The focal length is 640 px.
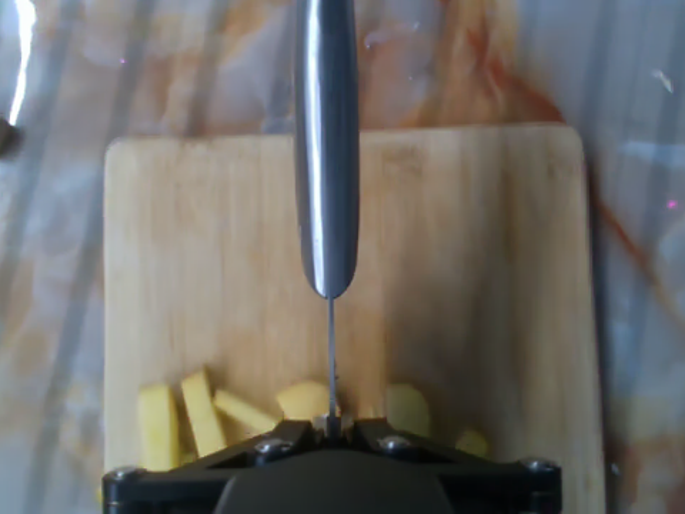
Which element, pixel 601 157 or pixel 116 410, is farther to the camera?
pixel 601 157

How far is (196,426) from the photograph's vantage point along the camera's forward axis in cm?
30.8

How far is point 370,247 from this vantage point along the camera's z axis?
0.315 metres

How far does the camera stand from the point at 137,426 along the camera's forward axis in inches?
12.20

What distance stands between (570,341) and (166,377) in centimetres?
19.5

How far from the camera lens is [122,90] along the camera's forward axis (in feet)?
1.116

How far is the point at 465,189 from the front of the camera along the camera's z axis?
1.036 ft

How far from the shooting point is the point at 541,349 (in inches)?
12.22

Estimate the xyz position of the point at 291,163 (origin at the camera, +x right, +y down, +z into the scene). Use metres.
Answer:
(-0.025, -0.046, 0.318)

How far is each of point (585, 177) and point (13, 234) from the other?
11.71 inches

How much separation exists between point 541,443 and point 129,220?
22.6 centimetres

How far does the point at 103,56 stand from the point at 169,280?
0.128 metres

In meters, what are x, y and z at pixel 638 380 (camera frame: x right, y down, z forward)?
(0.149, 0.062, 0.326)

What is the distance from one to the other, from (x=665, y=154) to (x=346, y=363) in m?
0.196

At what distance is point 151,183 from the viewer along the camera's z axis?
0.317 meters

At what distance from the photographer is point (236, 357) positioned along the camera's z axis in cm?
31.1

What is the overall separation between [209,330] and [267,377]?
0.036 m

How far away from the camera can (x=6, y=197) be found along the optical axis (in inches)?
13.30

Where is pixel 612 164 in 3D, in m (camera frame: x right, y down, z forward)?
(0.140, -0.048, 0.333)

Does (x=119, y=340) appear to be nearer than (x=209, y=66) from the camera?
Yes
